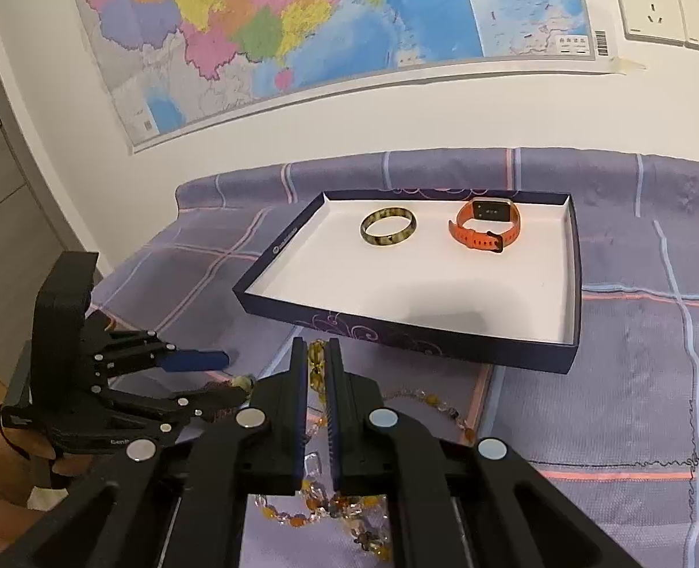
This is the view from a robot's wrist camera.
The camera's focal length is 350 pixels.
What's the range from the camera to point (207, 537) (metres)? approx. 0.040 m
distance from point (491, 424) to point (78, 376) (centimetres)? approx. 27.1 cm
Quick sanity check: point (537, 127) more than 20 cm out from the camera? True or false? true
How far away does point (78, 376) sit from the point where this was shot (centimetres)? approx. 18.0 cm
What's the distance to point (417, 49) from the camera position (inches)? approx. 13.5 in
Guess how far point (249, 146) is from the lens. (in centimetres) approx. 55.5 cm
